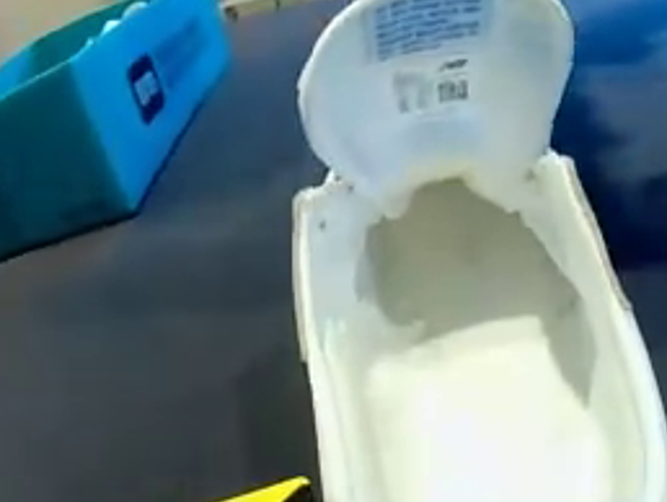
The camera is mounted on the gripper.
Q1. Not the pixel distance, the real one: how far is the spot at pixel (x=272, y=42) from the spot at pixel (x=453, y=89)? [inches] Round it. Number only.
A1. 26

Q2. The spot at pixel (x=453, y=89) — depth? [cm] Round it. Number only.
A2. 15

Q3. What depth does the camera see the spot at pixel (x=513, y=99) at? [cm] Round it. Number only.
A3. 15

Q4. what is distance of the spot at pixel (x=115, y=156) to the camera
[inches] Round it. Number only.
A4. 16

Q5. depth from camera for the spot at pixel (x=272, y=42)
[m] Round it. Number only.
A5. 0.75

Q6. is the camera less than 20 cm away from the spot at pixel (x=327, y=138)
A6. yep

